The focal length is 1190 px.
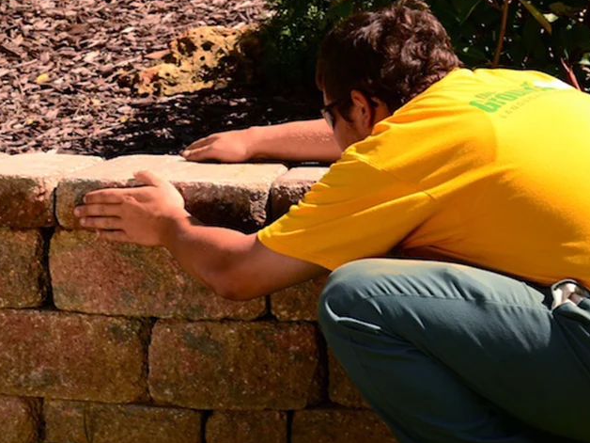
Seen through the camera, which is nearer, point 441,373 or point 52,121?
point 441,373

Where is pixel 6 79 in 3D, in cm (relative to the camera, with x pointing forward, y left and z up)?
(526, 128, 63)

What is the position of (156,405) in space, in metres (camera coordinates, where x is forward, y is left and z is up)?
(3.53, 0.41, -0.55)

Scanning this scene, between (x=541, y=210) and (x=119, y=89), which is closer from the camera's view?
(x=541, y=210)

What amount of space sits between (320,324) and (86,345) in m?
0.96

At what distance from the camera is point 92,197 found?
131 inches

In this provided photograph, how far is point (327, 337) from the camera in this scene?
2.81 meters

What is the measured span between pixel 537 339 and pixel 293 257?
588 millimetres

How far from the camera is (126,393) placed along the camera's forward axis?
353cm

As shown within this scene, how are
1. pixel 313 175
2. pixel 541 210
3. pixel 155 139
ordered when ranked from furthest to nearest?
pixel 155 139 > pixel 313 175 > pixel 541 210

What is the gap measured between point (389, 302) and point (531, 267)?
1.09 feet

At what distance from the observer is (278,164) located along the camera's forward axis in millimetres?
3606

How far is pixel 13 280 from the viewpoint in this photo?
138 inches

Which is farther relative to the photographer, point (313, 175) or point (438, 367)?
point (313, 175)

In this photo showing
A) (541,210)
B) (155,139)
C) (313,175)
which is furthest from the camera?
(155,139)

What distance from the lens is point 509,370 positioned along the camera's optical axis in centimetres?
265

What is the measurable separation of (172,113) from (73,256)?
1.53 meters

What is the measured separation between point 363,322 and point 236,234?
432 mm

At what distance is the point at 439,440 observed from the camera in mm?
2720

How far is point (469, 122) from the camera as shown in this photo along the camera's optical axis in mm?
2681

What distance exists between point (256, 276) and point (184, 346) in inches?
26.9

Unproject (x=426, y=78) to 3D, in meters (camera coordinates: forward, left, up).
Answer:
(2.97, -0.33, 0.36)

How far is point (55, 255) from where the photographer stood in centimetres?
348
